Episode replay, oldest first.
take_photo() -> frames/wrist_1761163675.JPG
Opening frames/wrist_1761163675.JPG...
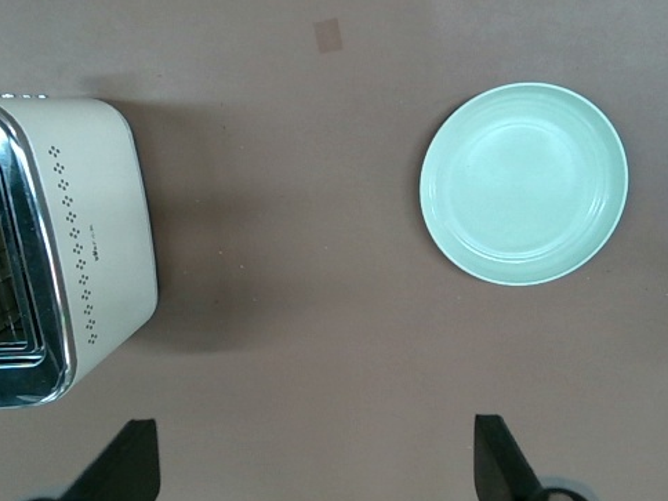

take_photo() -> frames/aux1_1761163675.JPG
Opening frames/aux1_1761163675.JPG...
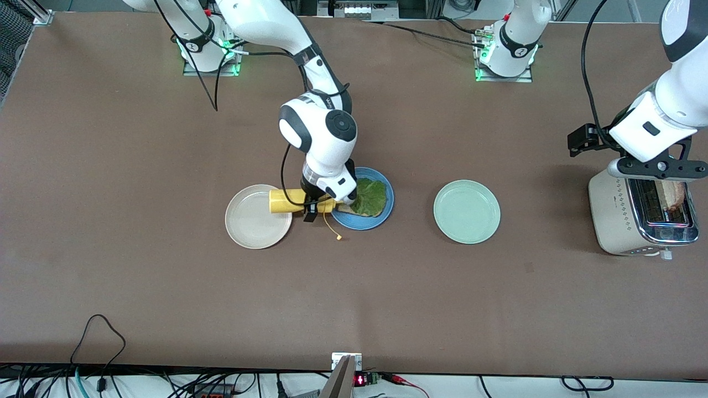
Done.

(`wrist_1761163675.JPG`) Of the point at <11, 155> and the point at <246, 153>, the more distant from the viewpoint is the point at <246, 153>.
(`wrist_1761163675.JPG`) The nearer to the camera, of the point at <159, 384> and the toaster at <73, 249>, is the toaster at <73, 249>.
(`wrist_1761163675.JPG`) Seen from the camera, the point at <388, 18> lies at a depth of 50.1 cm.
